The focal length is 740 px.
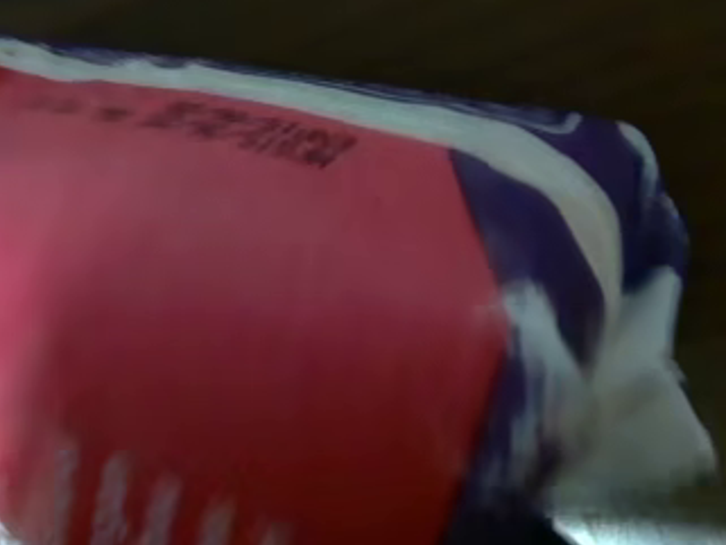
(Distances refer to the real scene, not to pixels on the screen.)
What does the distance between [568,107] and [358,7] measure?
0.027 meters

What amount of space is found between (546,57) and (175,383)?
55 mm

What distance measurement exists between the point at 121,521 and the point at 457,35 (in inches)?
2.48

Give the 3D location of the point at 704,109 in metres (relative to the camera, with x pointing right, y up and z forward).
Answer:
(0.035, 0.017, 0.080)

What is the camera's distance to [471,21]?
85mm

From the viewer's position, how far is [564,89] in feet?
0.275

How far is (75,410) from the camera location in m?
0.056

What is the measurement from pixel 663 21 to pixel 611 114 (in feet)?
0.033

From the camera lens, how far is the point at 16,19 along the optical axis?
107mm

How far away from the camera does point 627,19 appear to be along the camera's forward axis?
0.080 meters

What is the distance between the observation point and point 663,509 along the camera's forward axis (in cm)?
9.4

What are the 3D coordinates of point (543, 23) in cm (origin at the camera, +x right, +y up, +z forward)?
(1.9, 2.7, 8.3)

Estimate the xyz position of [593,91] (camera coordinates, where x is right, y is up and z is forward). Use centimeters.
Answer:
(2.4, 2.0, 8.3)

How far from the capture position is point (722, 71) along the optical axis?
79mm

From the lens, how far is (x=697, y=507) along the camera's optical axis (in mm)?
92

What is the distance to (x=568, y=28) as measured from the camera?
0.269ft

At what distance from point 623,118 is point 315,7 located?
38 millimetres
